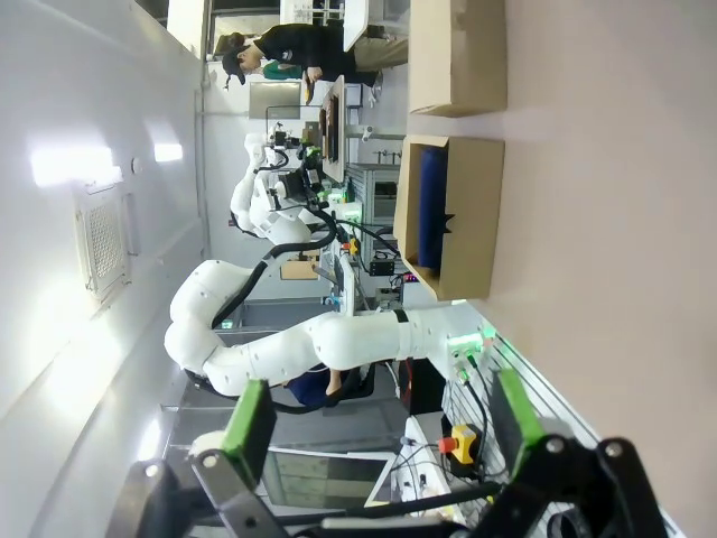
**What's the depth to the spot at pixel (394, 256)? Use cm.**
Roughly 257.6 cm.

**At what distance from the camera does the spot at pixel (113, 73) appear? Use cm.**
Roughly 239.6 cm.

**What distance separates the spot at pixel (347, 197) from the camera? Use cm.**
Roughly 271.0 cm.

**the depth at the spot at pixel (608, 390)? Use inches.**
Roughly 13.3 in.

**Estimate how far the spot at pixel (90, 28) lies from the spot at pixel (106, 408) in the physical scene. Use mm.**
Roughly 2651 mm.

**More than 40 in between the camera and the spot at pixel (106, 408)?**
Yes.

